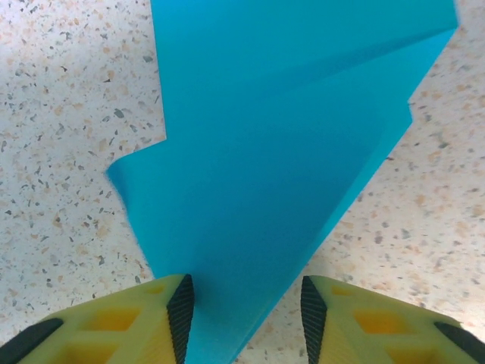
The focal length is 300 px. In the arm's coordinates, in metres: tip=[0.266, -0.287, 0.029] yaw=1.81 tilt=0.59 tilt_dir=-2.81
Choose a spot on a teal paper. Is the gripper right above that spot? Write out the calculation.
Teal paper: at (286, 92)
Going straight down, the gripper lands at: (249, 277)
Error right in the picture ≈ 0.015 m
Error up in the picture ≈ 0.073 m
Picture right, in the arm's axes = (cos(yaw), sin(yaw)) = (cos(1.81), sin(1.81)) = (-0.237, 0.972)
Picture up, in the arm's axes = (-sin(yaw), cos(yaw)) = (-0.972, -0.237)
Move = error right × picture right + error up × picture up = 0.015 × (-0.237, 0.972) + 0.073 × (-0.972, -0.237) = (-0.075, -0.003) m
New position = tip + move = (0.266, -0.287) + (-0.075, -0.003) = (0.191, -0.290) m
Distance to move = √((-0.075)² + (-0.003)²) = 0.075 m
Lined up (within 0.02 m)? 0.075 ≥ 0.02, so no
